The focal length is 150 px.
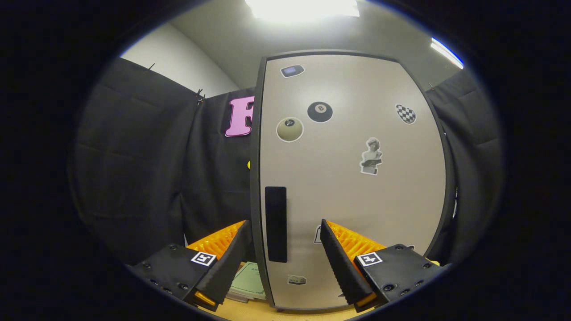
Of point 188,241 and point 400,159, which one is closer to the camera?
point 400,159

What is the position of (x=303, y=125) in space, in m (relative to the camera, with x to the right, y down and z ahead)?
(0.026, -0.066, 0.203)

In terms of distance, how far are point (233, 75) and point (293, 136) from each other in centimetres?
247.4

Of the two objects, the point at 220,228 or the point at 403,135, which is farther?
the point at 220,228

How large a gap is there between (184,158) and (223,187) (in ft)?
1.426

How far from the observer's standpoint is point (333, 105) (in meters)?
0.200

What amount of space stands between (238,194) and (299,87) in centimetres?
69.4

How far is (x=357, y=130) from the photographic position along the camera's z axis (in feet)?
0.613

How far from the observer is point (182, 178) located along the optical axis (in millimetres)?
803

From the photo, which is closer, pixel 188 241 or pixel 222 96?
pixel 188 241

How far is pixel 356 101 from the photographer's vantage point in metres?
0.194

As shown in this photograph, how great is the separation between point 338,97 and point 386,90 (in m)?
0.109

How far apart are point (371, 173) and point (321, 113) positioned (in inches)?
4.90

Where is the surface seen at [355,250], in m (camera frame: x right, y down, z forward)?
(0.054, 0.076, 0.082)

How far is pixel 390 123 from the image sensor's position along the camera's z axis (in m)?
0.177

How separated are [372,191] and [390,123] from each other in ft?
0.422

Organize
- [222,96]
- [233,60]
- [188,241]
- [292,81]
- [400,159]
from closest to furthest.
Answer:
[400,159] → [292,81] → [188,241] → [222,96] → [233,60]

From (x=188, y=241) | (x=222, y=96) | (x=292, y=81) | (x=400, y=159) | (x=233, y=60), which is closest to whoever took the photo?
(x=400, y=159)

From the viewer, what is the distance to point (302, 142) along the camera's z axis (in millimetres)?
199

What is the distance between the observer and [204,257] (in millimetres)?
63

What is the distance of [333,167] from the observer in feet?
0.610

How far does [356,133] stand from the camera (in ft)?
0.613

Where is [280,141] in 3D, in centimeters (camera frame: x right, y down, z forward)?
(-0.8, -3.8, 20.6)
